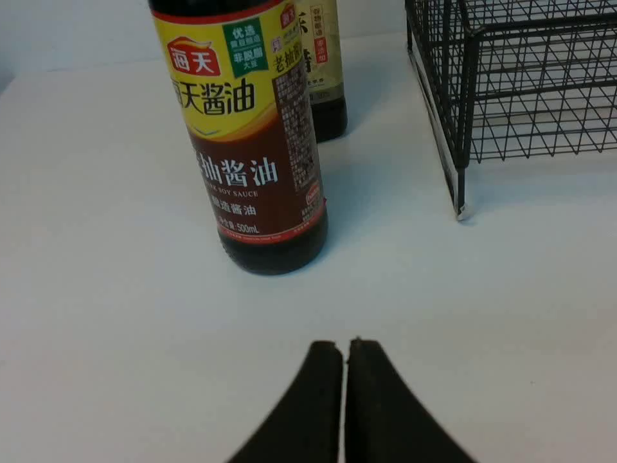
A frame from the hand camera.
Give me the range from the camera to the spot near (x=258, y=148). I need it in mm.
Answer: 284
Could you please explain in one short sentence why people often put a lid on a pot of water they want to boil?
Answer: A lid traps heat, so the water boils sooner.
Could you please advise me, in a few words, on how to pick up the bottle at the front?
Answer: Grip its sides firmly, keeping it upright.
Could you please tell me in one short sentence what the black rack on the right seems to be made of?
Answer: It seems to be made of black metal wire.
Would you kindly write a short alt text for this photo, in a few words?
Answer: Bottles and a black wire rack on a pale surface
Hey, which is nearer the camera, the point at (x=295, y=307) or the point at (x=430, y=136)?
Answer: point at (x=295, y=307)
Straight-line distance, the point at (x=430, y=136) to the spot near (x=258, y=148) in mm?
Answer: 189
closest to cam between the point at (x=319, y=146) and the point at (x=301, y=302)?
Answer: point at (x=301, y=302)
